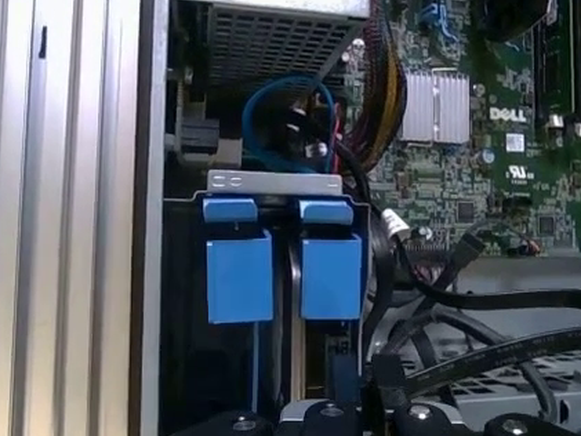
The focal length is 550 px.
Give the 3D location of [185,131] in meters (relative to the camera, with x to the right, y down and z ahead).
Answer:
(-0.035, -0.029, 0.186)

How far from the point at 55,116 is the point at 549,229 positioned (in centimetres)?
31.1

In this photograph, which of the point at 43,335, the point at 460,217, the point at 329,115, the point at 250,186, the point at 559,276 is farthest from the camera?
the point at 559,276

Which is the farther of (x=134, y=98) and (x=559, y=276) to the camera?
(x=559, y=276)

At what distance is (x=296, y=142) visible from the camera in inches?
9.92

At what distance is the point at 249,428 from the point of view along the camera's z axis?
0.361ft

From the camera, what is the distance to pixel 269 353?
198 mm

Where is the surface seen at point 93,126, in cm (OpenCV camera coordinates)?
(-11.4, -5.3, 32.1)

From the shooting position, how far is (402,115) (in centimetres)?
25.6

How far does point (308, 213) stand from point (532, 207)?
8.87 inches

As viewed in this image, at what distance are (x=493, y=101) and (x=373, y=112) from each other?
0.417ft

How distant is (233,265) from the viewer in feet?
0.566

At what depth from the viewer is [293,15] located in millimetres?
173

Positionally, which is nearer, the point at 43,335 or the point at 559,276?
the point at 43,335

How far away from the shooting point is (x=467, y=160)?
335 millimetres

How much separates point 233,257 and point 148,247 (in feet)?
0.091

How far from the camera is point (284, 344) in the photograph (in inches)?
7.39

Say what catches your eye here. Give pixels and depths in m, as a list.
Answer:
- blue carrier frames (330,279): 0.178 m
